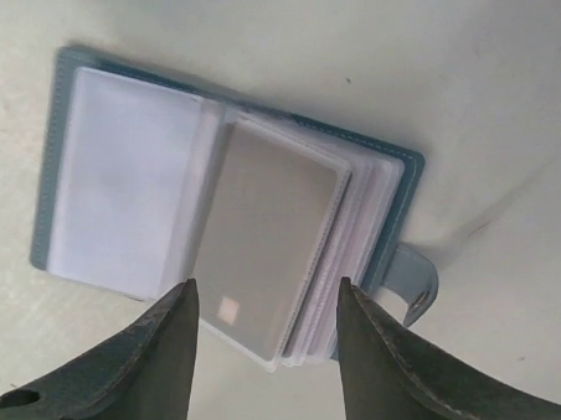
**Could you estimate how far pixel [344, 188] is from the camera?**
approx. 20.0 centimeters

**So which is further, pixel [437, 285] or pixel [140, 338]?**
pixel [437, 285]

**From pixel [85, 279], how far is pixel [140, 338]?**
approx. 15.8 centimeters

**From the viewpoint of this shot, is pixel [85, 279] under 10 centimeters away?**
no

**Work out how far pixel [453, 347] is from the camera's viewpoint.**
approx. 24.9 centimeters

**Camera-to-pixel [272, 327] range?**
approx. 21.7 centimeters

